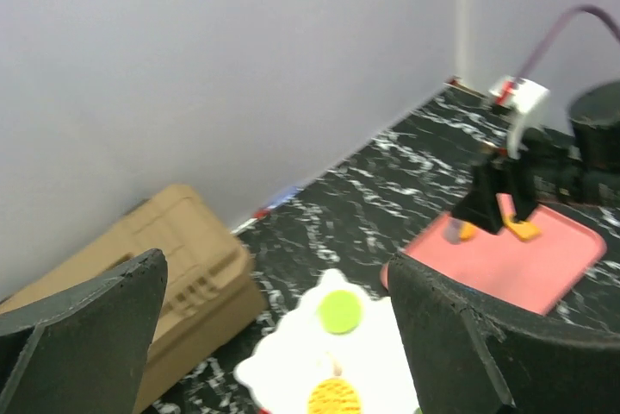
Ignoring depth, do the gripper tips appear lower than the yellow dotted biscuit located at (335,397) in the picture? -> No.
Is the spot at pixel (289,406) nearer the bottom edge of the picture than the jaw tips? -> Yes.
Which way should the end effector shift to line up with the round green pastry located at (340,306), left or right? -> Hmm, right.
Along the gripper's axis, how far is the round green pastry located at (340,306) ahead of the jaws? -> The round green pastry located at (340,306): 84 mm.
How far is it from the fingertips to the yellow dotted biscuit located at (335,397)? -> Distance is 233 mm.
